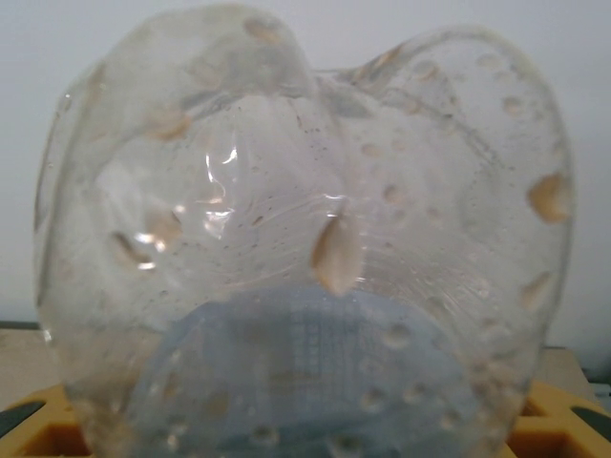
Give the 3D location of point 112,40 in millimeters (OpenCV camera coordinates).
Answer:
(-153, -149, 297)

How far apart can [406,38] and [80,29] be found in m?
0.252

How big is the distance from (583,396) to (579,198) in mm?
254

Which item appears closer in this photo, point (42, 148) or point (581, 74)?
point (581, 74)

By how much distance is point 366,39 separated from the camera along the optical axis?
27.9cm

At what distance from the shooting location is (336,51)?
11.27 inches

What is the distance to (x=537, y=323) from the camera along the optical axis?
45.8 cm

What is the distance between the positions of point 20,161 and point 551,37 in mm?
486

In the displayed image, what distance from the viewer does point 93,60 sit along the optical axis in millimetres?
311

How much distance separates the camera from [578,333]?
0.469 m

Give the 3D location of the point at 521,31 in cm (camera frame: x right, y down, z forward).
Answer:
(15.5, -13.8, 26.5)

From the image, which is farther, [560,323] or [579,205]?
[560,323]

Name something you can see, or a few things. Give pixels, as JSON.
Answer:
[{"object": "clear bottle", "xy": [305, 239]}]

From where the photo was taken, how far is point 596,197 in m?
0.344

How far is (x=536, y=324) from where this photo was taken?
45.8 centimetres

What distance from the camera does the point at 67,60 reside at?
1.019 feet

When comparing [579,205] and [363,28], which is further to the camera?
[579,205]

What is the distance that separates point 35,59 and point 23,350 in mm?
405
